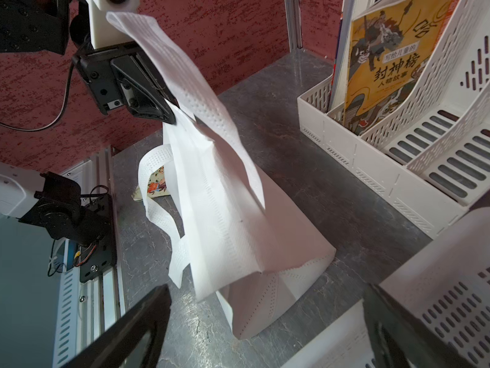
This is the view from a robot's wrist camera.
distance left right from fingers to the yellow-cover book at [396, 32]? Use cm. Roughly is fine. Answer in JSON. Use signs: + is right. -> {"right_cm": 18}
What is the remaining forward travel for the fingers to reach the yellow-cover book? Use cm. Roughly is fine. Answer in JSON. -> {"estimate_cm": 28}
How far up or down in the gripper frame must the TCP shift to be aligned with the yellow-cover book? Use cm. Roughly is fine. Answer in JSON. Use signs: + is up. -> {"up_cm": 13}
